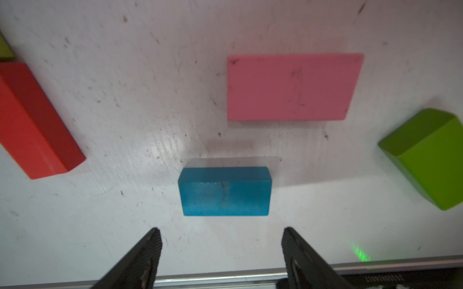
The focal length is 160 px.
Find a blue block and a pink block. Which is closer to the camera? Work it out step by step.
Blue block: pixel (217, 191), depth ≈ 10.5 cm
Pink block: pixel (291, 86), depth ≈ 7.7 cm
Comparison: 7.7 < 10.5
Closer: pink block
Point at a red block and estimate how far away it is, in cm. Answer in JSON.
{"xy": [36, 139], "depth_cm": 9.4}
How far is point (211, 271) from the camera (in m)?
0.168
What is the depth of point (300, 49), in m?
0.084
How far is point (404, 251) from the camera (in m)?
0.159
